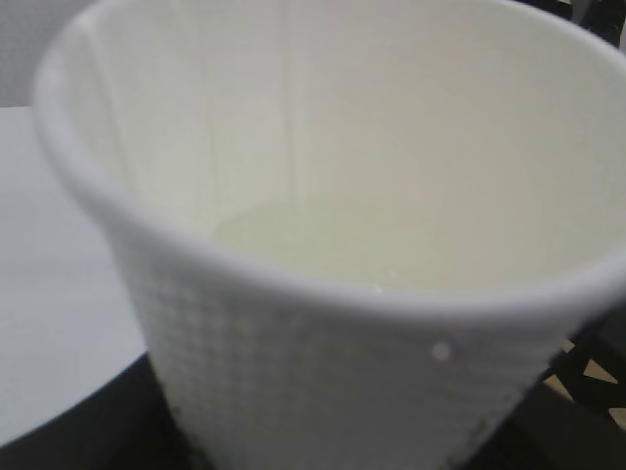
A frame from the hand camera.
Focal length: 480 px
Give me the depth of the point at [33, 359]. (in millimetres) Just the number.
315
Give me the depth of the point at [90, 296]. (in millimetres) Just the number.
365
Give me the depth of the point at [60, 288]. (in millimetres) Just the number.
366
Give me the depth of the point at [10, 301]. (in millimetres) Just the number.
349
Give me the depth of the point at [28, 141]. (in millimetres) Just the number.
531
